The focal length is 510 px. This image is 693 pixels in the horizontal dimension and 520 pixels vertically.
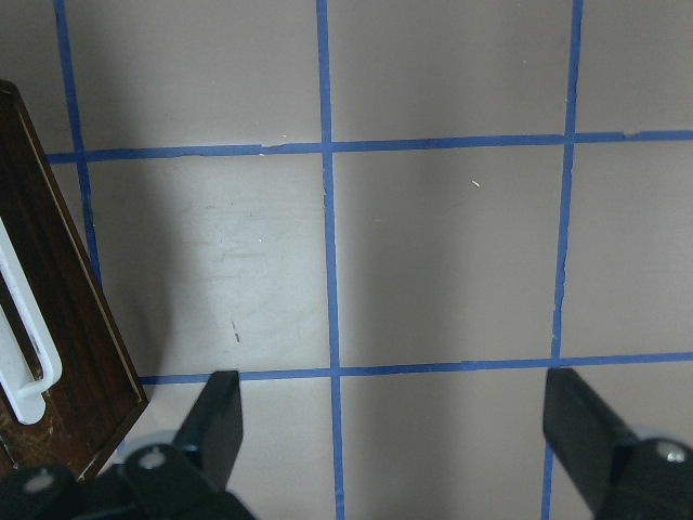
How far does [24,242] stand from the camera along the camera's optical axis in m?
0.414

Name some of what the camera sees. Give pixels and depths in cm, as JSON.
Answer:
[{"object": "drawer", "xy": [81, 324], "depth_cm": 45.9}]

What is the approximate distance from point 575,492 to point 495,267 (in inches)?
11.36

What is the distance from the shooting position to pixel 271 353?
0.529 metres

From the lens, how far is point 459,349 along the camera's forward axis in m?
0.536

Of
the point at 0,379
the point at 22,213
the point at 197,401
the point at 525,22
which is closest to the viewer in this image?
the point at 197,401

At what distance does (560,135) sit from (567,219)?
8.3 cm

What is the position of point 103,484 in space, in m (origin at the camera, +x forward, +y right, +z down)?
(0.100, -0.050, 0.045)

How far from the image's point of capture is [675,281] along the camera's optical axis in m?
0.532

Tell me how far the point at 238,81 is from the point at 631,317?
0.467m

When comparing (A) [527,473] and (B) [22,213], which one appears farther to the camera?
(A) [527,473]

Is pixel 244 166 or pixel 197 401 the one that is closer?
pixel 197 401

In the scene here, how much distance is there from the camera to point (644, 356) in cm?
54.8

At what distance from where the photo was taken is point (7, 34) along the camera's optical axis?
0.451m

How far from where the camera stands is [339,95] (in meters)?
0.473

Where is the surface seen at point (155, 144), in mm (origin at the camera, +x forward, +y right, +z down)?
(478, -188, -107)

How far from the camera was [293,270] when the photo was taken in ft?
1.673

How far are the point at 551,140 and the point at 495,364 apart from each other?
237 millimetres
